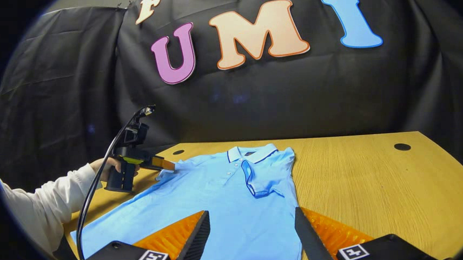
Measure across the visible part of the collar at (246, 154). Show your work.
Real span ≈ 14.7 cm
Edges: (228, 156), (273, 152)
Apparent span = √((273 − 228)² + (156 − 152)²) = 45 px
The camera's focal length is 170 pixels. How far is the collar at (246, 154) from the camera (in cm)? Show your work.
Depth = focal length × real span ÷ apparent span = 170 × 14.7 ÷ 45 = 55.5 cm
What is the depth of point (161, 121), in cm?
84.9
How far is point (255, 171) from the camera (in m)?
0.423
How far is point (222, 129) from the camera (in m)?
0.760
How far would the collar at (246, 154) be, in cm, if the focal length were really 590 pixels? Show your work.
Depth = focal length × real span ÷ apparent span = 590 × 14.7 ÷ 45 = 192.7 cm
